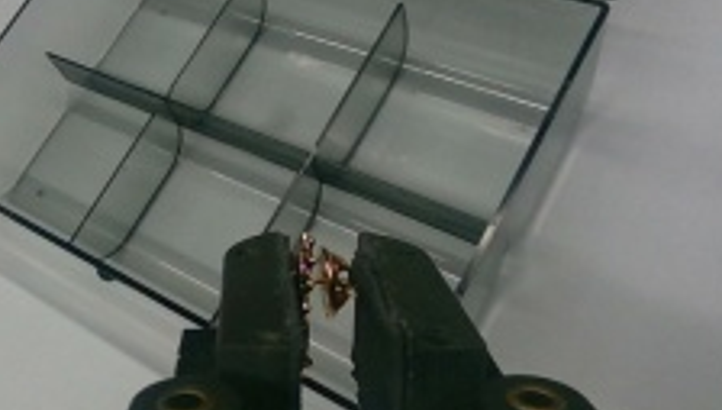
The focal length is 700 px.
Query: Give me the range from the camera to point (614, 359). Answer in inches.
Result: 7.6 in.
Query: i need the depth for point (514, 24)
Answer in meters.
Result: Approximately 0.215 m.
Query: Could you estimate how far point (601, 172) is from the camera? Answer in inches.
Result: 8.6 in from the camera.
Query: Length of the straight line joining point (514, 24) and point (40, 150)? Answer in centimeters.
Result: Somewhere around 17.7 cm.
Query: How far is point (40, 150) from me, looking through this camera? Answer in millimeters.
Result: 261 mm or so.
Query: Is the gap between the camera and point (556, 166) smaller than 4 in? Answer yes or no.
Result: No
